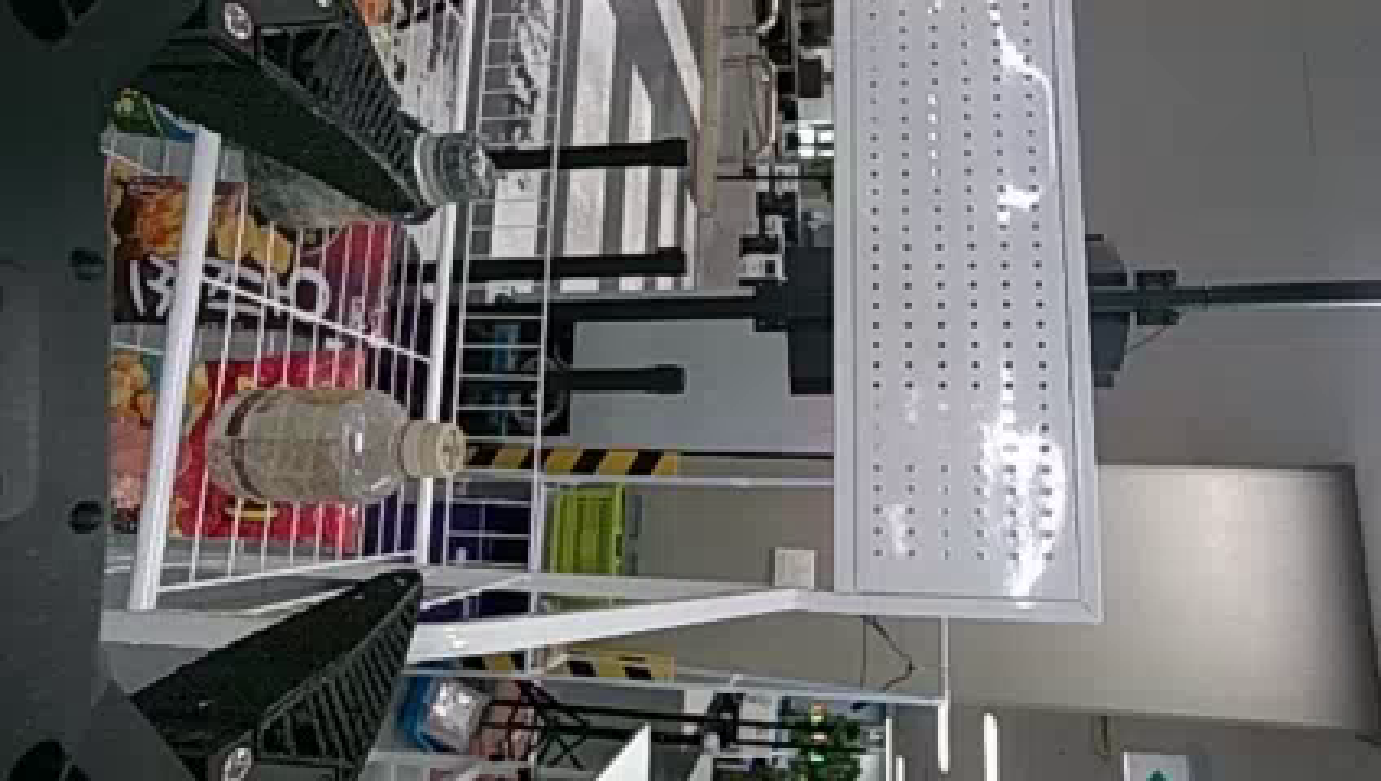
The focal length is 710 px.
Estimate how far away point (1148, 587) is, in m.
1.97
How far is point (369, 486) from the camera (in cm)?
37.6
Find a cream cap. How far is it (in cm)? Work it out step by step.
Location: (434, 450)
Opposite edges: (402, 449), (464, 449)
Apparent span = 464 - 402 = 62 px
Real span ≈ 3.2 cm
Distance = focal length * real span / apparent span = 710 * 3.2 / 62 = 36.6 cm
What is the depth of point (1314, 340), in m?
2.29
